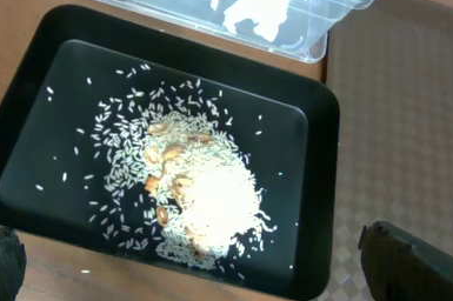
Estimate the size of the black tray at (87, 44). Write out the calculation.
Physical span ≈ 27.5 cm
Edges: (0, 105), (333, 196)
Span in pixels = √((333 - 0)² + (196 - 105)²) = 345 px
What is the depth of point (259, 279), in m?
0.31
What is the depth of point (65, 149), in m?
0.32
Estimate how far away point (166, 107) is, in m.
0.35
